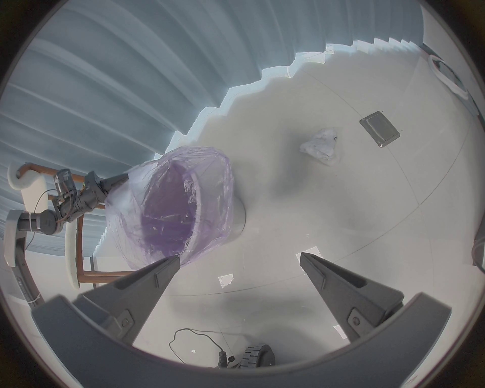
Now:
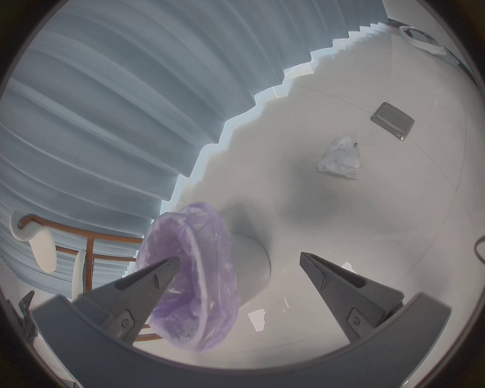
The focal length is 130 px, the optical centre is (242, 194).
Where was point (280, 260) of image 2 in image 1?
[254, 216]
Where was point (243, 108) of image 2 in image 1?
[248, 80]
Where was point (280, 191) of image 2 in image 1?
[265, 160]
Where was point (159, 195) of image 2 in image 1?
[154, 148]
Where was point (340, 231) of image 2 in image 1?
[305, 202]
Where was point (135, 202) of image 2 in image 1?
[129, 153]
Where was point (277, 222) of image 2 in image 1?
[258, 185]
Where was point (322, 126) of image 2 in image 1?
[315, 115]
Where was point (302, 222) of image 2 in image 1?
[277, 189]
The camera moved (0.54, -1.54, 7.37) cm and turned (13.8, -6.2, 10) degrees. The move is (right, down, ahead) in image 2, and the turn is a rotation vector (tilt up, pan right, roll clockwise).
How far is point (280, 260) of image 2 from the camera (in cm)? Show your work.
In image 1: (254, 216)
Lens distortion: too large to triangulate
Estimated depth ≈ 30.3 cm
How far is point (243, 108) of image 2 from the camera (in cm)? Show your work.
In image 1: (248, 80)
Lens distortion: too large to triangulate
Estimated depth ≈ 52.6 cm
